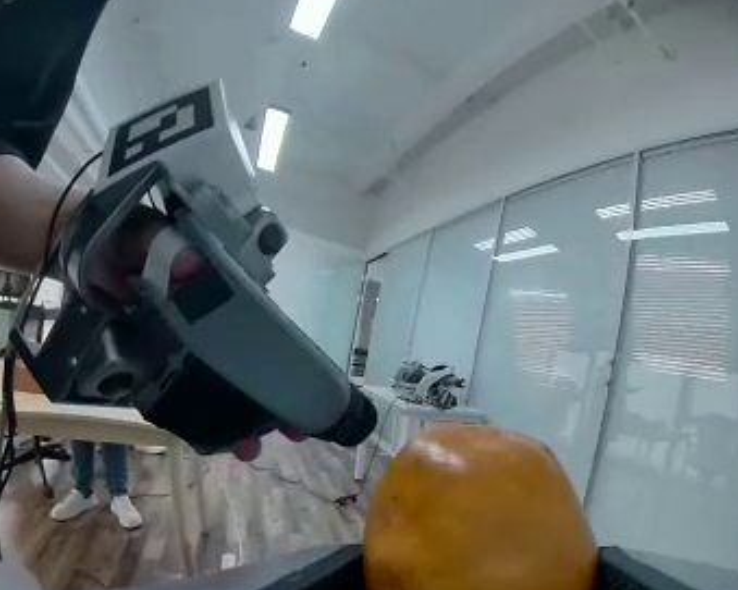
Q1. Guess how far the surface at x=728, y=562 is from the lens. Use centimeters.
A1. About 43.3 centimeters

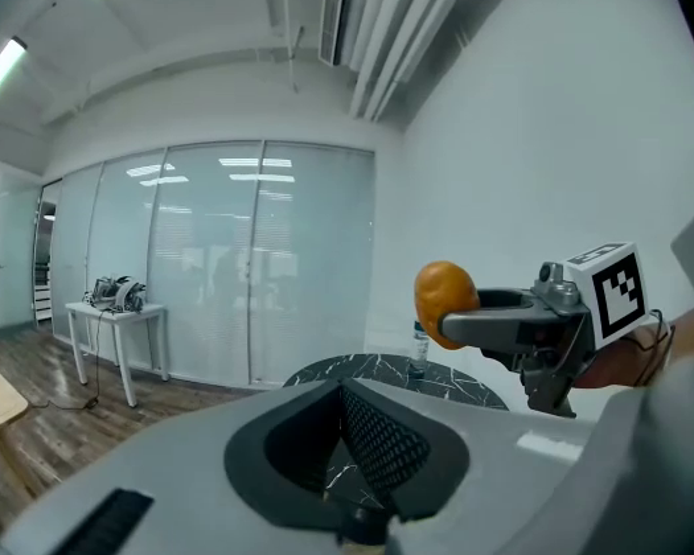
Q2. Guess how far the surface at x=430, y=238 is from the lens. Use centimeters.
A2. About 135.3 centimeters

